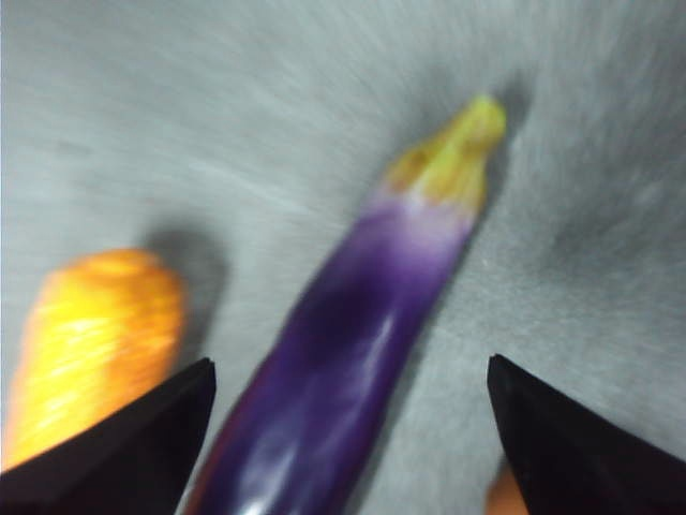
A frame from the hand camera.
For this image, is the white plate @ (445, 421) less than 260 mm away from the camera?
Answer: No white plate in view, so I can't say.
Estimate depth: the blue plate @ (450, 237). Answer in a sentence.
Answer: I don't see a blue plate.
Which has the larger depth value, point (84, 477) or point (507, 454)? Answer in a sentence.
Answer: That's point (507, 454).
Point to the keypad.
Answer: This photo doesn't show any keypad.
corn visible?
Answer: yes
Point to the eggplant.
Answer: (343, 365)
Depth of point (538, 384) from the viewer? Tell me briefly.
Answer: 103 mm or so.
